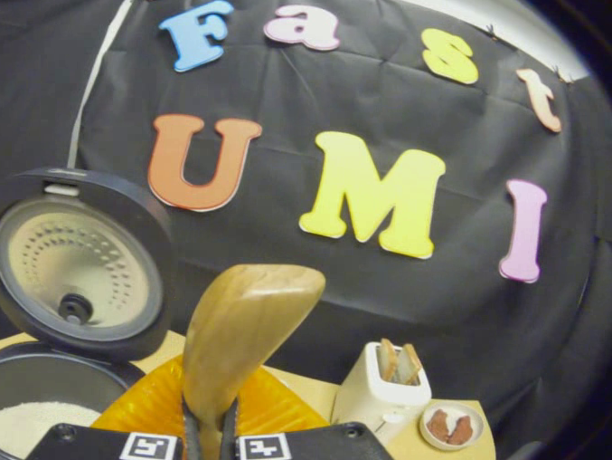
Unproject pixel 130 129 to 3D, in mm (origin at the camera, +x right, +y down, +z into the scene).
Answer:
(-497, -359, 713)

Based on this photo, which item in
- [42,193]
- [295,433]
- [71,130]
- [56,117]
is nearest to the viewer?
[295,433]

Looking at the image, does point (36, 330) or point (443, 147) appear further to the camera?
point (443, 147)

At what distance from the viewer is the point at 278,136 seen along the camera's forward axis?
2.413 ft

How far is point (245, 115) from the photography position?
0.733 metres

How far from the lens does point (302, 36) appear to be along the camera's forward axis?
2.346 feet

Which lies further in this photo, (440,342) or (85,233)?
(440,342)

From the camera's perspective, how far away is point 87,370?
22.0cm

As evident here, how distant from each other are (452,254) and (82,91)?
1251mm

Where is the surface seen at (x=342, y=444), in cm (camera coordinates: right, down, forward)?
(1.7, 6.5, 6.0)

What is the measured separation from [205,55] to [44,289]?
2.834 feet

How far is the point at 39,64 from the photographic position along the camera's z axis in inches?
18.53

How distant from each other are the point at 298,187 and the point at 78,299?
1.949 ft

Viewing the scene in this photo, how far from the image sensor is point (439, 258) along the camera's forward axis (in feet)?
2.350

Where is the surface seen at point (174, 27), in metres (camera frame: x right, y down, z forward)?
(-0.356, -0.807, 0.705)

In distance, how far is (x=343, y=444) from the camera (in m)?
0.061

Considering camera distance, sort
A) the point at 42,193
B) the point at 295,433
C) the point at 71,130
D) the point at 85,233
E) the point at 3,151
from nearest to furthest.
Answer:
the point at 295,433 < the point at 42,193 < the point at 85,233 < the point at 3,151 < the point at 71,130

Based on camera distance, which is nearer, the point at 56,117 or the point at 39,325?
the point at 39,325

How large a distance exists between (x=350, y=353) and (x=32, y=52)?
1373 mm

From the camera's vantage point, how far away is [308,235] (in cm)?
73.2

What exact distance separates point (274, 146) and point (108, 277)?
1.987ft

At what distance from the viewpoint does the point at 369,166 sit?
739 mm

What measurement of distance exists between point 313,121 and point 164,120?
0.425 m
